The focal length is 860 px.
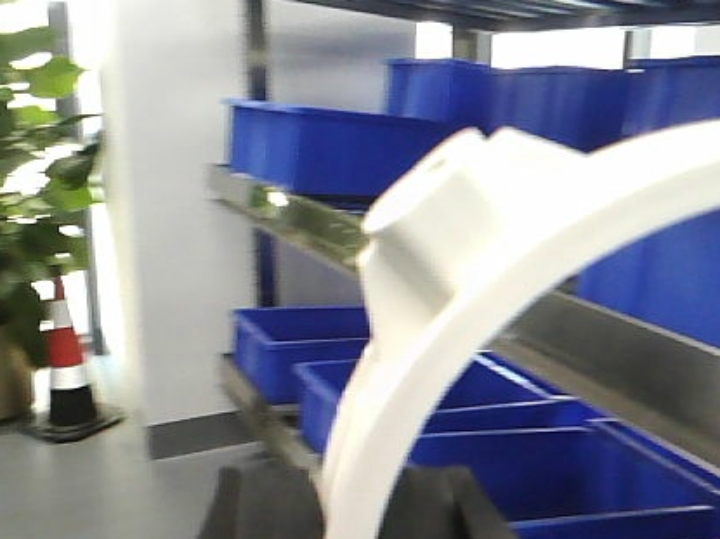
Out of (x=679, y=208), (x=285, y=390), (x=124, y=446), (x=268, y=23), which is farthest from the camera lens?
(x=124, y=446)

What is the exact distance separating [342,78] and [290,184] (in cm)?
80.1

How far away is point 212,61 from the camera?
2300 mm

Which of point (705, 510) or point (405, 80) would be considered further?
point (405, 80)

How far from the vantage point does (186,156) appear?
2326 mm

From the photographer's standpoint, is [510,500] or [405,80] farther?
[405,80]

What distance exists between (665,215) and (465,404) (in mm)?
1898

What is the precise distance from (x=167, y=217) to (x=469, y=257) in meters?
2.316

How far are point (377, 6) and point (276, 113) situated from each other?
0.641 m

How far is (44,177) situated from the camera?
106.77 inches

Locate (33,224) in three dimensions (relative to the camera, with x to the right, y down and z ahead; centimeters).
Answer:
(-96.2, -13.3, 254.2)

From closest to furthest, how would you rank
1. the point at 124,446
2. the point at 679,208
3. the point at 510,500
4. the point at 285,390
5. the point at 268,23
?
the point at 679,208
the point at 510,500
the point at 285,390
the point at 268,23
the point at 124,446

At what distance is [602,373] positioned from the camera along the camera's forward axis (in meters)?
0.866

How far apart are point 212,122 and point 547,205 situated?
2.304m

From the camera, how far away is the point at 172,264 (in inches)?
93.48

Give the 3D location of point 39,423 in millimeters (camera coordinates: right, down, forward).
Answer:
(-1035, 499, 2761)

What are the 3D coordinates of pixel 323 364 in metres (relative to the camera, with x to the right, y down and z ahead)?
(-0.079, 0.207, 1.856)

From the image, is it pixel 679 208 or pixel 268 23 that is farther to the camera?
pixel 268 23

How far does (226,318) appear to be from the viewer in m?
2.455

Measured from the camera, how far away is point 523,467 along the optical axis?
1.627 m

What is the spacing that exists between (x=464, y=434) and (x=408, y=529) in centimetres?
151.9

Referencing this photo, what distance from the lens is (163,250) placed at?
7.742ft

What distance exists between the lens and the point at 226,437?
100.40 inches
